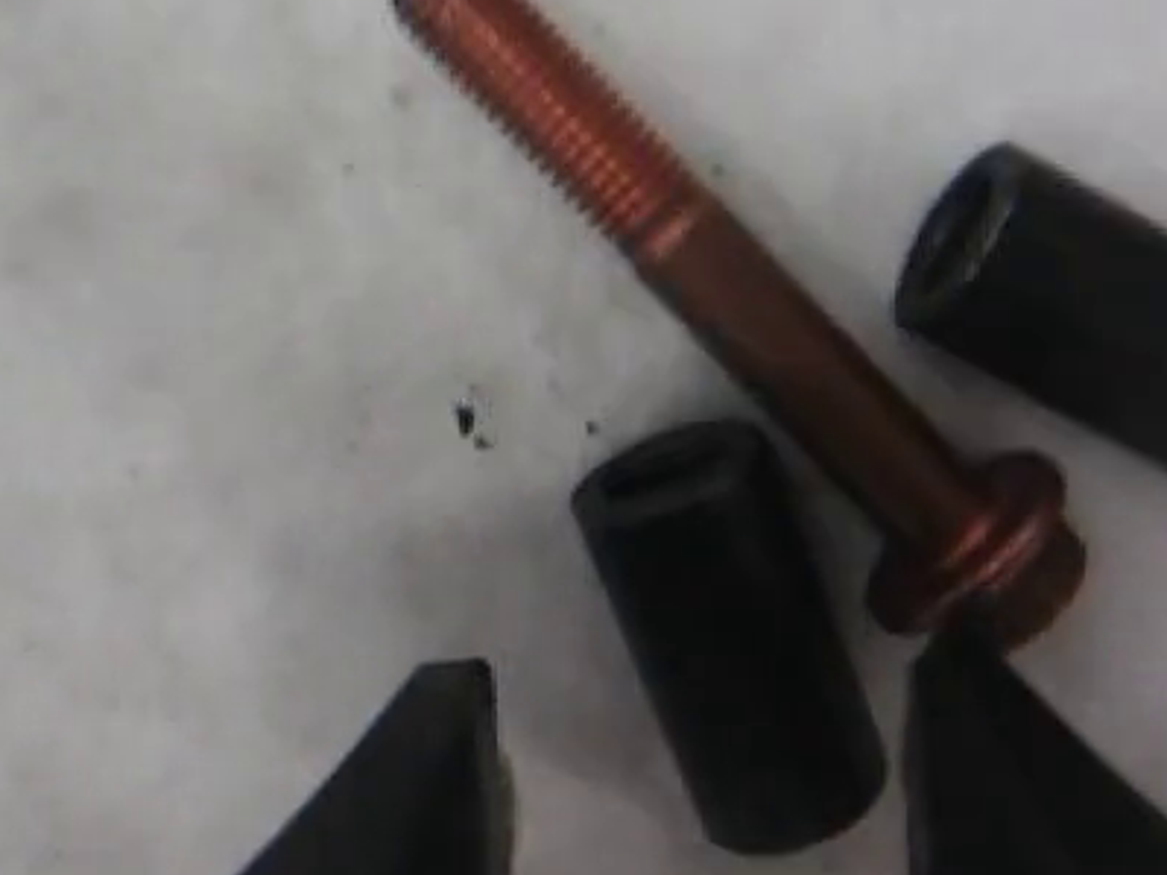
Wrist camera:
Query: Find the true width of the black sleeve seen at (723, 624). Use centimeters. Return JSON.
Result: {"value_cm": 1.6}
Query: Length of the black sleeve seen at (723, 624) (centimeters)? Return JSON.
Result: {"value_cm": 3.4}
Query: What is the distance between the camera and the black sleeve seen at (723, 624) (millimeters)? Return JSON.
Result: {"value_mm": 107}
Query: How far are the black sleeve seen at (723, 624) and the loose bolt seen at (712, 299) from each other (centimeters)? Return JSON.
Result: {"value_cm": 2.4}
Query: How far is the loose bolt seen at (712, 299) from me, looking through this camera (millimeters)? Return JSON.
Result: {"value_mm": 106}
